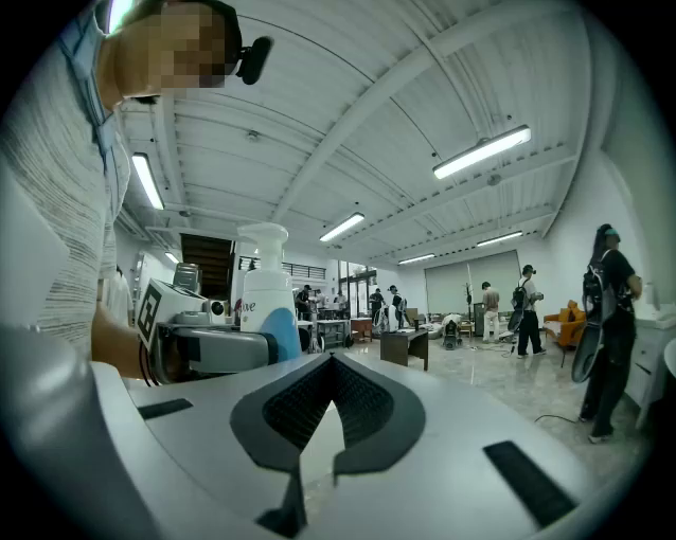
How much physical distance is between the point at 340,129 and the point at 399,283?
5132 millimetres

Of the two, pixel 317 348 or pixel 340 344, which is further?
pixel 340 344

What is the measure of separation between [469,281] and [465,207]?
3104 mm

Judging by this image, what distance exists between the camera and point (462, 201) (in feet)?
7.792

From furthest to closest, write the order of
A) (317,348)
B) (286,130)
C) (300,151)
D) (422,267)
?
(422,267), (317,348), (300,151), (286,130)

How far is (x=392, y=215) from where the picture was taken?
9.840 feet

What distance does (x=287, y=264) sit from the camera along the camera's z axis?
17.681 ft

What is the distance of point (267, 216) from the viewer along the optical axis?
2936mm

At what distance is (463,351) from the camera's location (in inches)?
113.42

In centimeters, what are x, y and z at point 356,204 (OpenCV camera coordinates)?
(32.8, -114.6, 269.6)

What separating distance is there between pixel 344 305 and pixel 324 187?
4.284 metres

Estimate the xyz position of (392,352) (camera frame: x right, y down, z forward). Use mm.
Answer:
(794, 1183, 2098)

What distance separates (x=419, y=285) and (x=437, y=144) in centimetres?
491.0

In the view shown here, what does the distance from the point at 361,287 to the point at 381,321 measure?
11.008 ft

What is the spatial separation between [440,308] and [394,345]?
4158 mm

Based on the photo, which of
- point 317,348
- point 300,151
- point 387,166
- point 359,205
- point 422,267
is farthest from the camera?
point 422,267

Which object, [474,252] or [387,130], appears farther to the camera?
[474,252]

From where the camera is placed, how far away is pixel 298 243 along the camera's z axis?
4111 mm

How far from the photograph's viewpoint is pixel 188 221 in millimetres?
2337

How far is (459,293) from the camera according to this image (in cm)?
464.9

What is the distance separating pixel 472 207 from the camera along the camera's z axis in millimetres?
2470

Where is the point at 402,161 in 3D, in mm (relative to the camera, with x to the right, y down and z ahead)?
(818, -1383, 1745)

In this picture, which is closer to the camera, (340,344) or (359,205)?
(359,205)
